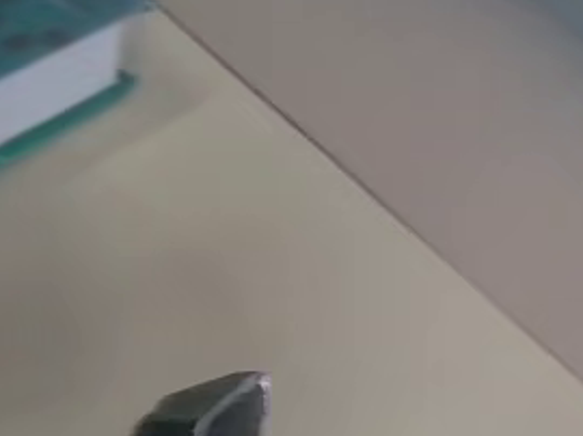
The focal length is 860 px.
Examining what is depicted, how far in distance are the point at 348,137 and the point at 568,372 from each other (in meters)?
0.102

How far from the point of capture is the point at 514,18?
1.157ft

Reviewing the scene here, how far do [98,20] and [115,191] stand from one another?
0.145ft

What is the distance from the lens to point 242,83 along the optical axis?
283 mm

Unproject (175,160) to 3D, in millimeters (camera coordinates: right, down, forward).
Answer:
(-32, -16, 251)

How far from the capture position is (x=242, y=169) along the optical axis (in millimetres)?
258

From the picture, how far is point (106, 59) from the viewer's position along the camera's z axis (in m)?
0.248

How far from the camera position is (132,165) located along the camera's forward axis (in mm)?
245

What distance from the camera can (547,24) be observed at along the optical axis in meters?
0.357

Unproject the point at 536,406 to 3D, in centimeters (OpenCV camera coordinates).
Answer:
(6.9, 5.3, 23.2)

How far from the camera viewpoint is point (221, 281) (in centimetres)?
23.0

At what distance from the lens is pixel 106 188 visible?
0.237 metres

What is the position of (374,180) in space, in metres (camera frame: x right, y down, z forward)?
(0.027, -0.012, 0.272)

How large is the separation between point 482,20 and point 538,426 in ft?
0.590

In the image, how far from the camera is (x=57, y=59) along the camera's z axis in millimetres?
229
